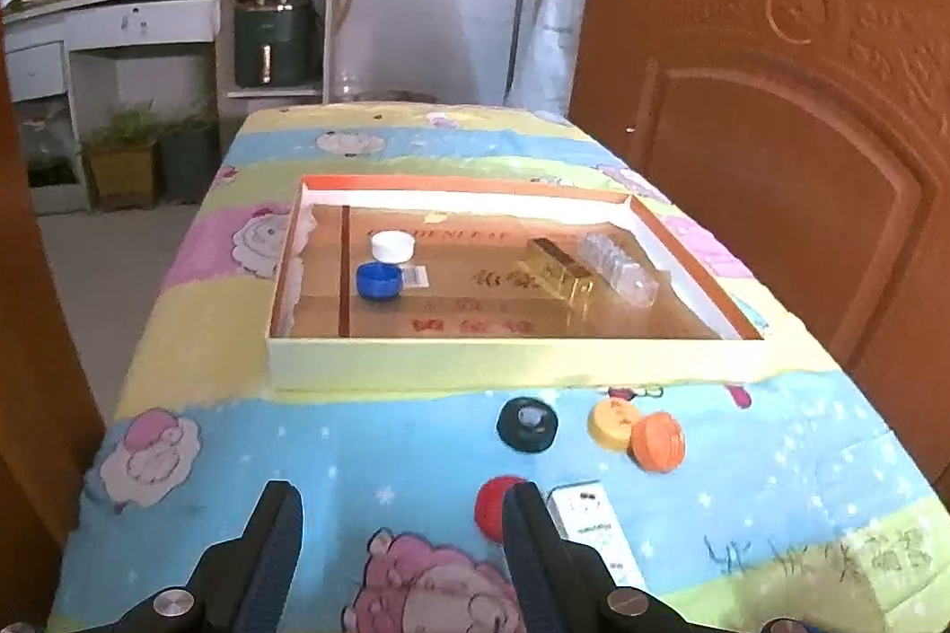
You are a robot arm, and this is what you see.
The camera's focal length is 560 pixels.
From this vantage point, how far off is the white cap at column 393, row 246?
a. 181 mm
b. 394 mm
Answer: b.
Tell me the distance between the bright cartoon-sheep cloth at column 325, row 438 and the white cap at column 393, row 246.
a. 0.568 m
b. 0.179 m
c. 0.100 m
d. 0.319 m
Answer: b.
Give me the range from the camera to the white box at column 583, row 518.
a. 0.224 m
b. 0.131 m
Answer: a.
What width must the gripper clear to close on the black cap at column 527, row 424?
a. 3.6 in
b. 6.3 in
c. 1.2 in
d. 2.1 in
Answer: c.
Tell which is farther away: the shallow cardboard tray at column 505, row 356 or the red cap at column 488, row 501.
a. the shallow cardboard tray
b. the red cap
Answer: a.
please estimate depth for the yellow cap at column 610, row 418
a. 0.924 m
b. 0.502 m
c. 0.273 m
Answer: c.
